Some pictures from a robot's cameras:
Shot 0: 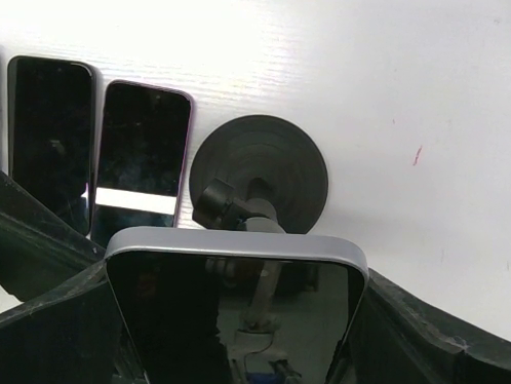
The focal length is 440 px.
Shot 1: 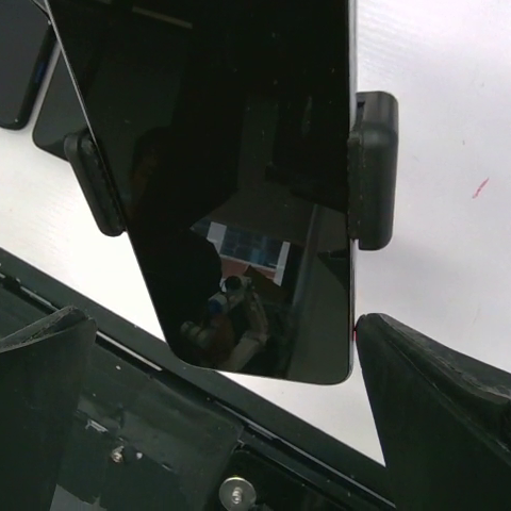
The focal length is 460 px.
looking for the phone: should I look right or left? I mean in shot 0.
left
